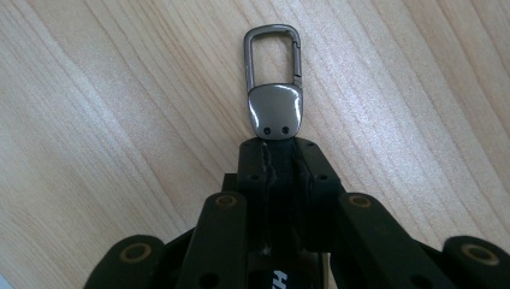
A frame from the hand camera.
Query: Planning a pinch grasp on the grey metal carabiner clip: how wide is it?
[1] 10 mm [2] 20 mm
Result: [2] 20 mm
